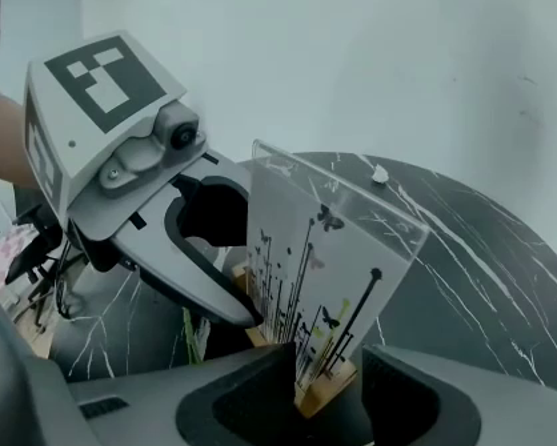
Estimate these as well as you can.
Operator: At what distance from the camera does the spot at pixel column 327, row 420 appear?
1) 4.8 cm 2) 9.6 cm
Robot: 2
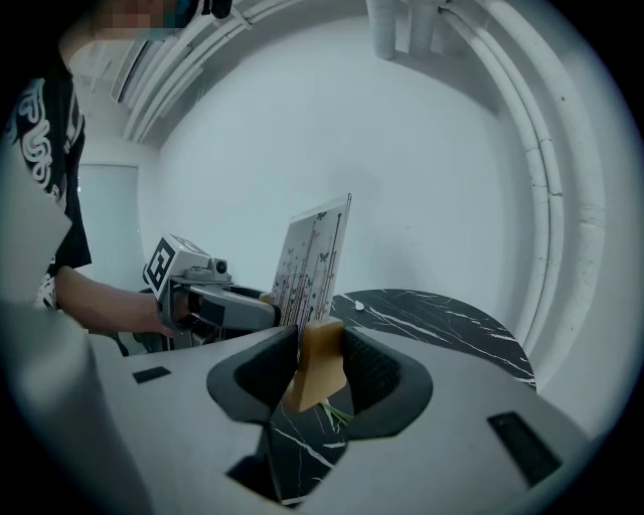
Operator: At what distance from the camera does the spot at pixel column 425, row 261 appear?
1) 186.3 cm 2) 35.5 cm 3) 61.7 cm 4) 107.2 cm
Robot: 3
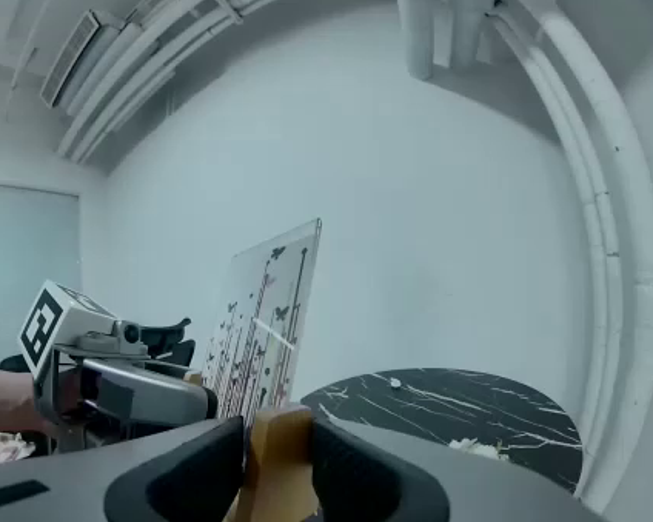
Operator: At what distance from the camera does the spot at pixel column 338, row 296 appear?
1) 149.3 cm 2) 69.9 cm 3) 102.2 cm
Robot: 3
